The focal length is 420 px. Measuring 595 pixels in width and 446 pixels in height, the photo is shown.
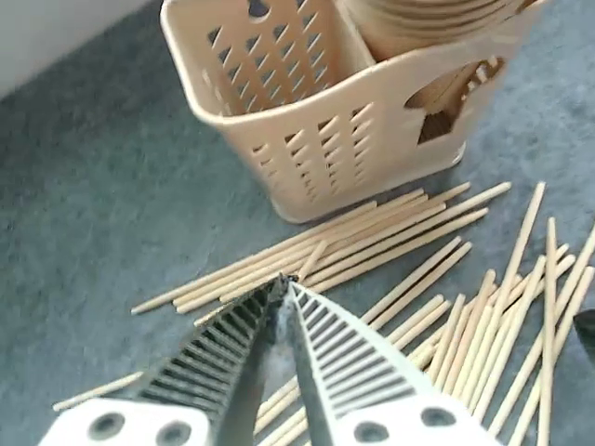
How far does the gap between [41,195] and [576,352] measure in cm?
40.3

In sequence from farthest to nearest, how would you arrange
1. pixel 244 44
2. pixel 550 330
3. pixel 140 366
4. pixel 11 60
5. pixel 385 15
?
pixel 11 60
pixel 140 366
pixel 550 330
pixel 244 44
pixel 385 15

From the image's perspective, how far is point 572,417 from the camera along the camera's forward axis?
24.8 centimetres

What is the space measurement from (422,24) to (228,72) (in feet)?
0.385

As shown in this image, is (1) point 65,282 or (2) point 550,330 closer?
(2) point 550,330

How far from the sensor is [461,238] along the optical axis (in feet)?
0.933

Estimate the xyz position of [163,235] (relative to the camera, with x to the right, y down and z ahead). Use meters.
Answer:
(-0.102, 0.010, 0.319)

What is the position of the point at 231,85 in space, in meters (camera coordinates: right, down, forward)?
(-0.037, -0.077, 0.237)

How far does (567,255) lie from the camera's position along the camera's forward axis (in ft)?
0.888

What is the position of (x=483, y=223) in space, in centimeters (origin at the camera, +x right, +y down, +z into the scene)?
(12.6, 0.1, 28.5)

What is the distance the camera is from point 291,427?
0.269 meters

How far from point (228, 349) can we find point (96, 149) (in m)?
0.304

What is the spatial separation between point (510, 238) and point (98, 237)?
11.82 inches

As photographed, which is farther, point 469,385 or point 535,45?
point 535,45

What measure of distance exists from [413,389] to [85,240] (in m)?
0.310

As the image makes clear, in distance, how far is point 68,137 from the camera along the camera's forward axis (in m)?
0.356

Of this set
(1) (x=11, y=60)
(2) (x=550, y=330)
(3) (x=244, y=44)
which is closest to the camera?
(3) (x=244, y=44)

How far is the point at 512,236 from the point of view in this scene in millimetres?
280

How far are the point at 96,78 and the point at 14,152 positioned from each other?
0.094 m

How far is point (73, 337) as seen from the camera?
30.9cm

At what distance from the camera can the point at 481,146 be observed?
30.0cm

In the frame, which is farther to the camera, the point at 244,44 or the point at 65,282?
the point at 65,282

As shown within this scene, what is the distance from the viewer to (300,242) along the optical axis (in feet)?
0.974
